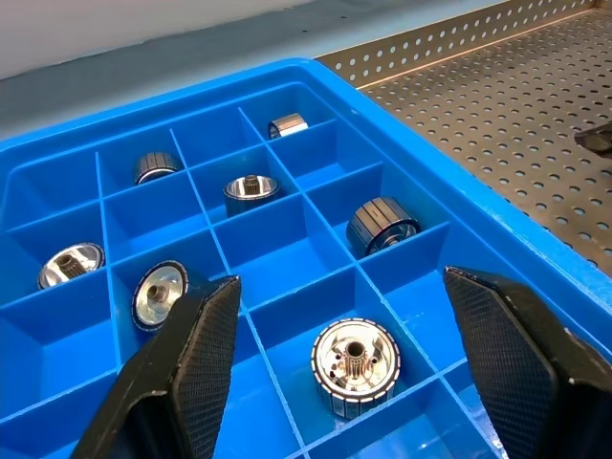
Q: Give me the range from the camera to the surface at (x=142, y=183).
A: Its depth is about 24.2 centimeters.
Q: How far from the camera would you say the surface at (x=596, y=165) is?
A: Its depth is about 26.6 centimeters.
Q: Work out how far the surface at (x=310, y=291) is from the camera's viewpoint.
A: It's 17.3 centimeters away.
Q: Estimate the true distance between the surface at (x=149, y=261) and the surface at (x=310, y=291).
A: That's roughly 8.5 centimeters.
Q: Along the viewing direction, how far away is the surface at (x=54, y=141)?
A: 24.5 centimeters.
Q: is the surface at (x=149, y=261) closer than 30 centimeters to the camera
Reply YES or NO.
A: YES.
